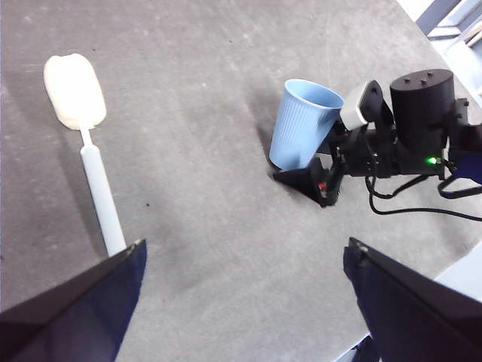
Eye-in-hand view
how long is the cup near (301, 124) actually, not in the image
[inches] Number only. 4.8
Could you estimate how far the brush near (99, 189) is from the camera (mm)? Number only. 370
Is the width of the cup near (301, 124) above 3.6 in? Nope
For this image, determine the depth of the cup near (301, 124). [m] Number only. 0.430
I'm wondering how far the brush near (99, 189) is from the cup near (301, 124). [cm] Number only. 24.9
